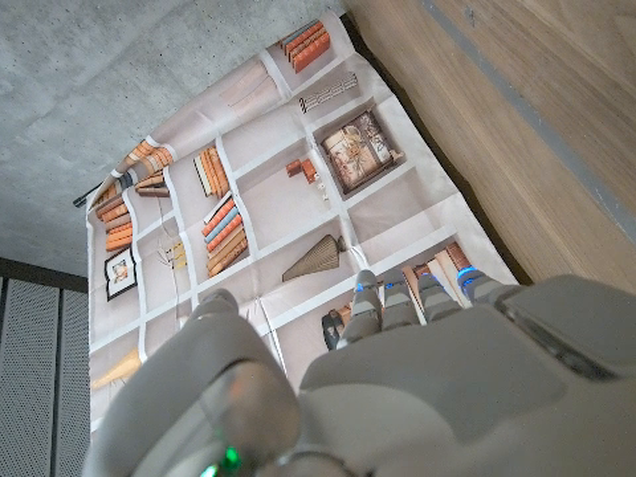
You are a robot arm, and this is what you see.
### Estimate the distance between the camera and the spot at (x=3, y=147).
Approximately 88.0 cm.

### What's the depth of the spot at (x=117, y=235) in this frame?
I'd estimate 77.7 cm.

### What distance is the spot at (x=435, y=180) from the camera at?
Somewhere near 50.5 cm.

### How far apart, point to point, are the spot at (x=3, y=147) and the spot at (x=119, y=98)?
The distance is about 36.9 cm.

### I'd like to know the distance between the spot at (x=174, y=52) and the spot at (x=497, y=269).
Just about 92.9 cm.

